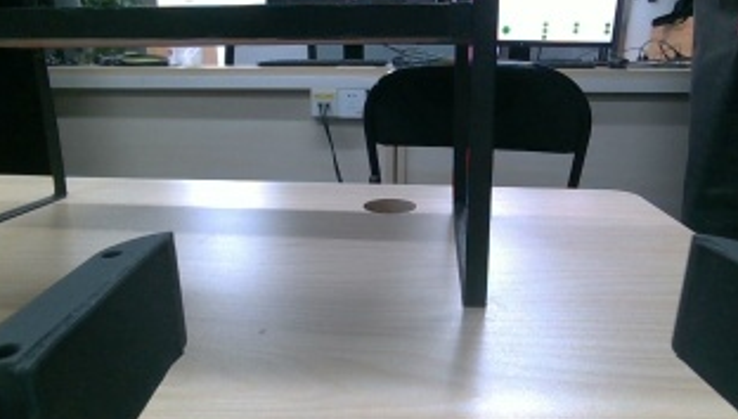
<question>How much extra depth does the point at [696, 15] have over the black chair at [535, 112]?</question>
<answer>Roughly 26.6 cm.</answer>
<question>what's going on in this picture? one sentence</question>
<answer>a gripper is held over a light wooden table with a dark frame standing on it, with a chair behind it and a desk with screens in the background.</answer>
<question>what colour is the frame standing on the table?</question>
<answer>black</answer>
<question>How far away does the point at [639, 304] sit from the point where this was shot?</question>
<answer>Roughly 31.8 cm.</answer>
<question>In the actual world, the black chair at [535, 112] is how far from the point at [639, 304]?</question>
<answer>Roughly 73.1 cm.</answer>
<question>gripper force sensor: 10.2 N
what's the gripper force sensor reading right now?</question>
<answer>the gripper force sensor reads 10.2 N.</answer>
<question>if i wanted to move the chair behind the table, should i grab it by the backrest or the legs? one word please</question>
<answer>backrest</answer>
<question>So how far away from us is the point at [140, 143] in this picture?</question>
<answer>Roughly 167.3 cm.</answer>
